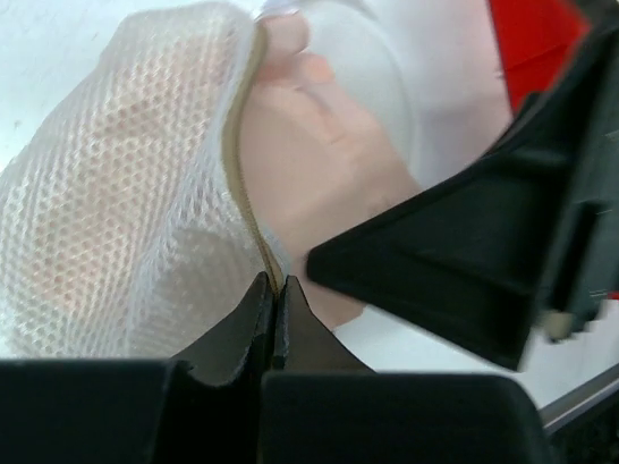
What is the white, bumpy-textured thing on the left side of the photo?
A sheet of thin, textured material
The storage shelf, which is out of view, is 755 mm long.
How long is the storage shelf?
The storage shelf is 755 mm long.
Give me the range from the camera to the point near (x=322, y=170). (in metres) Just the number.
0.201
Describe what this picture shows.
A close-up view past black gripper fingers shows a white textured sheet with a tan edge, a smooth pale pink surface beside it, and something red in the top right corner.
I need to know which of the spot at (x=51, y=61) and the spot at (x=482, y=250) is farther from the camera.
spot at (x=51, y=61)
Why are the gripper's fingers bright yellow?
The gripper's fingers are not yellow; they are black.
